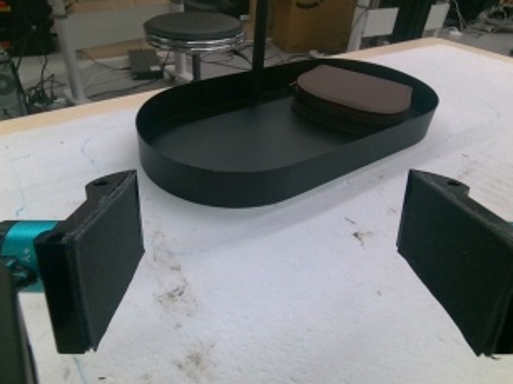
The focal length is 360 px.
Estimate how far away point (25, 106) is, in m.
1.389
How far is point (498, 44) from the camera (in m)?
3.106
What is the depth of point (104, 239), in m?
0.080
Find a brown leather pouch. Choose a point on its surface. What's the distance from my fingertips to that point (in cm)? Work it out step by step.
Where the fingertips would meet: pixel (272, 209), depth ≈ 11.2 cm
Brown leather pouch: pixel (353, 101), depth ≈ 33.2 cm
Ahead = object depth - fingertip depth = 33.2 - 11.2 = 22.0 cm
Right of the fingertips ≈ 9.6 cm
Down from the fingertips ≈ -8.6 cm
Straight-line distance = √(ahead² + right² + down²) = √(22.0² + 9.6² + (-8.6)²) = 25.5 cm
